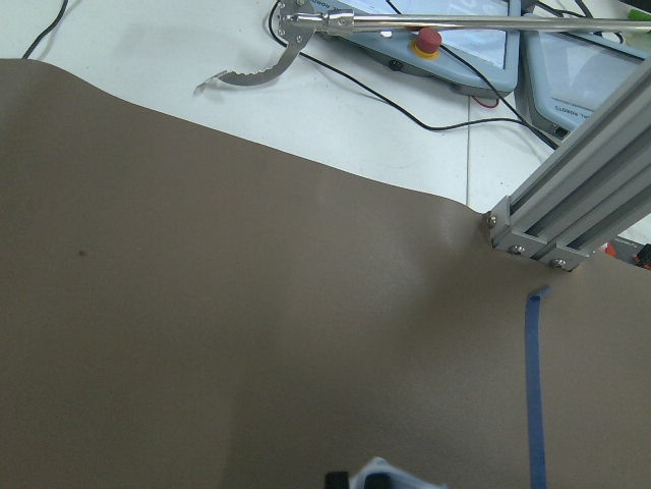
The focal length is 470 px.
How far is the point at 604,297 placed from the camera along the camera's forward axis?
0.347 meters

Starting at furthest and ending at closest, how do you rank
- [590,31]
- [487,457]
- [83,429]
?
[590,31] > [487,457] > [83,429]

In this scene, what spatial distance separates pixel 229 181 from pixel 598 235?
247mm

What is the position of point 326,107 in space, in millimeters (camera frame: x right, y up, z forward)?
(0, 155, 524)

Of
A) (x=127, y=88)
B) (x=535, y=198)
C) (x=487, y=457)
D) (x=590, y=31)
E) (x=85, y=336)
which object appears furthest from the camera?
(x=590, y=31)

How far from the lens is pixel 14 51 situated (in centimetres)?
45.0

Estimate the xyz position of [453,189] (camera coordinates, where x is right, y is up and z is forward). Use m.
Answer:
(0.138, 0.062, 0.514)

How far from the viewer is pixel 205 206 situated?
0.298 metres

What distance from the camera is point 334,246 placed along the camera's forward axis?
30.8cm

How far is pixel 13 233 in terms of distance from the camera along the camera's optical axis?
0.845ft

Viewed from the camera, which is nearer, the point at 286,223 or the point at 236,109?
the point at 286,223

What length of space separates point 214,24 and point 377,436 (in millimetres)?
486

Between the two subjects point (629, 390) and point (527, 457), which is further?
point (629, 390)

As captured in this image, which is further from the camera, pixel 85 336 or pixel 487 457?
pixel 487 457

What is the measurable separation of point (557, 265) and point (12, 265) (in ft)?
1.138

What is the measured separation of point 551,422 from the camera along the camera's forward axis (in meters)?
0.283

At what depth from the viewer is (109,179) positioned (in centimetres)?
29.0

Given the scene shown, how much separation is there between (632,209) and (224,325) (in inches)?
10.01

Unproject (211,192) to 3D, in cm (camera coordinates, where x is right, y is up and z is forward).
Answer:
(-7.4, 3.6, 30.4)

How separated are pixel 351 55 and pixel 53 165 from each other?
401mm

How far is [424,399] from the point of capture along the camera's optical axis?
0.270 m

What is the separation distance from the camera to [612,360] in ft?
1.051

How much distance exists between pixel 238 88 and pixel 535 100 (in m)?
0.375
